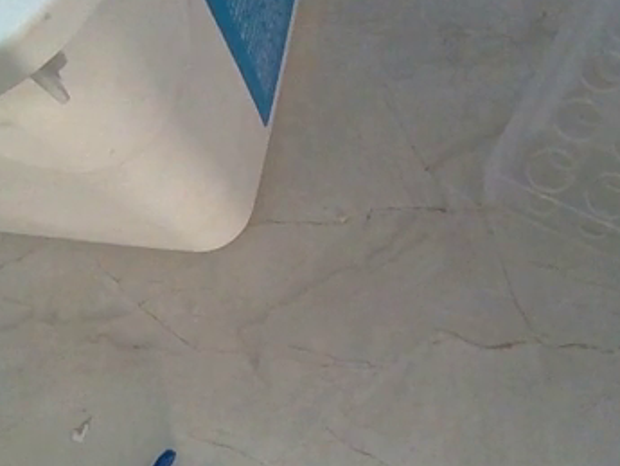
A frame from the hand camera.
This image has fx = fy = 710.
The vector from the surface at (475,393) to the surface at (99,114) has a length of 156 mm.
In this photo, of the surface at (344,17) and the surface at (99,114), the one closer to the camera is the surface at (99,114).
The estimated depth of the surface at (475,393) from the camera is 239 mm.
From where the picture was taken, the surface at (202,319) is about 267 mm away.
